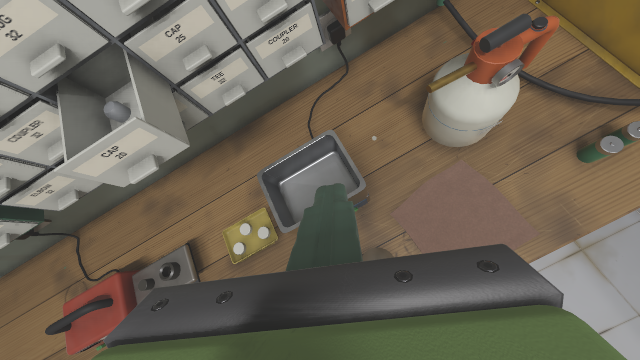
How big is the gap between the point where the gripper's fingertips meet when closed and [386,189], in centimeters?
40.3

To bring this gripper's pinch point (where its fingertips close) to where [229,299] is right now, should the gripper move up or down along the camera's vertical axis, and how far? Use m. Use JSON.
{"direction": "down", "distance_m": 0.019}

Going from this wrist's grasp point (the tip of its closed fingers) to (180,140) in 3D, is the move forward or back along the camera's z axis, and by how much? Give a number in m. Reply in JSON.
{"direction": "forward", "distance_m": 0.092}

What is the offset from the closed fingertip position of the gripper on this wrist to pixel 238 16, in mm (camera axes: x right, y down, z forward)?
(-106, -208, 103)

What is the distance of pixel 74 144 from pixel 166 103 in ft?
0.338

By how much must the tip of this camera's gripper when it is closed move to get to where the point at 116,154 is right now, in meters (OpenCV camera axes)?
(-0.220, -0.041, 0.066)

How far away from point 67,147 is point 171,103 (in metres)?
0.112

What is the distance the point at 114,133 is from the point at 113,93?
17.1 cm

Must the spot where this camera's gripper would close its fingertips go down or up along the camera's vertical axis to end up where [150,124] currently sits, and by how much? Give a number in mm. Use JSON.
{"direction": "up", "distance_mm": 70}

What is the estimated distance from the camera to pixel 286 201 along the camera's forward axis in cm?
53.8

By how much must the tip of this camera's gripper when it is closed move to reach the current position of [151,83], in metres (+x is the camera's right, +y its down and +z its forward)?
(-0.208, -0.128, 0.100)

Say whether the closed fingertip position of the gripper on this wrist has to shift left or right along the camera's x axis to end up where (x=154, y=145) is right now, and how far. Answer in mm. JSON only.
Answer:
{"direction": "left", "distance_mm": 190}

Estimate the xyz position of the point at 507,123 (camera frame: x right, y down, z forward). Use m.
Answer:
(0.413, -0.124, 0.535)

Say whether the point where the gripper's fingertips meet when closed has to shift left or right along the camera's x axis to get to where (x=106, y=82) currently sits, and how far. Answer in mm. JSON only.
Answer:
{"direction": "left", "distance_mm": 299}

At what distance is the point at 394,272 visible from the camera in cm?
6.6

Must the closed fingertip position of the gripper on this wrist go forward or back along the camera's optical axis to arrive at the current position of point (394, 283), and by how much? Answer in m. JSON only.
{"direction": "back", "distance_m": 0.123}

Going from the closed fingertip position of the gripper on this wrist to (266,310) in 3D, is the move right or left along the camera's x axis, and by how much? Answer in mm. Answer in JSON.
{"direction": "left", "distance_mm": 24}

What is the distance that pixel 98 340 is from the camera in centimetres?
53.8

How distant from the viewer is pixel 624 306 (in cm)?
104.6

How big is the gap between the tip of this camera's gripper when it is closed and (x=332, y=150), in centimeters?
36.4
